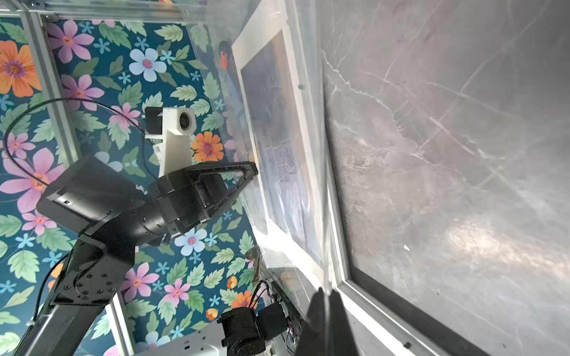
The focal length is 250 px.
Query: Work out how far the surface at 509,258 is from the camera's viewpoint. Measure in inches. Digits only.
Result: 4.7
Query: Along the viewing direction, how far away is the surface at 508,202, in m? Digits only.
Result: 0.113
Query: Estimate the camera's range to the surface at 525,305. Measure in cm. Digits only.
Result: 11.7
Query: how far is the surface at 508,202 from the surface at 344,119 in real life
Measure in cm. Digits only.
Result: 14.5
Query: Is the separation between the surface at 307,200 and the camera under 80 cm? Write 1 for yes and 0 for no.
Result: 1
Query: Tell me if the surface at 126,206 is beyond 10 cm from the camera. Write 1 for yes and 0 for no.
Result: 1
